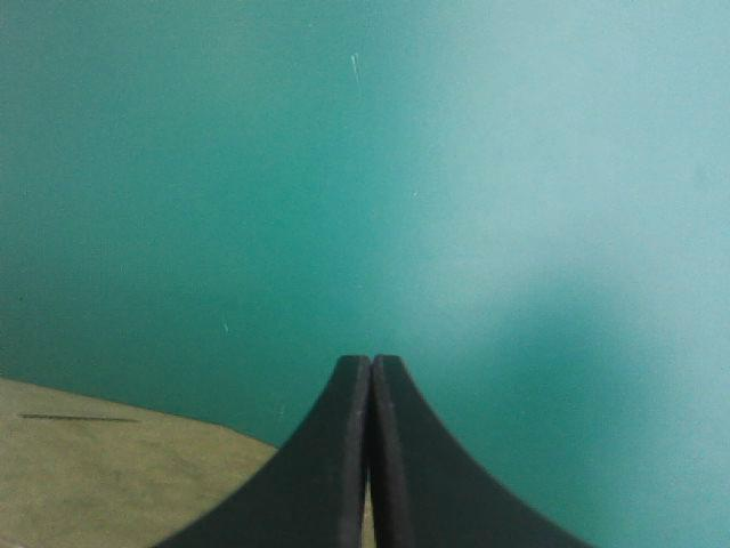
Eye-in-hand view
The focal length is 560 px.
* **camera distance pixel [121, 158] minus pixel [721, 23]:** 10.9 centimetres
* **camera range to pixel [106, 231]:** 34.2 centimetres
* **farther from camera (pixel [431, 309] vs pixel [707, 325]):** Pixel [431, 309]
